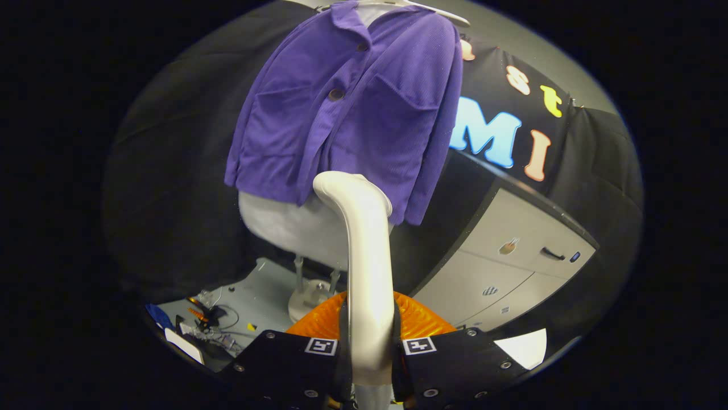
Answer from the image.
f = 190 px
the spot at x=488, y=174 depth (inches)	9.8
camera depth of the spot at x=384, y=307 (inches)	3.8
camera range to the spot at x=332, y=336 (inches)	2.9
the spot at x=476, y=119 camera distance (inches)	23.2
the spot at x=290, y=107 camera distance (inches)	9.2
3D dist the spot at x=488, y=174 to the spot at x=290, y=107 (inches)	13.3
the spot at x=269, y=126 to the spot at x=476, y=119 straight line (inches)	29.6
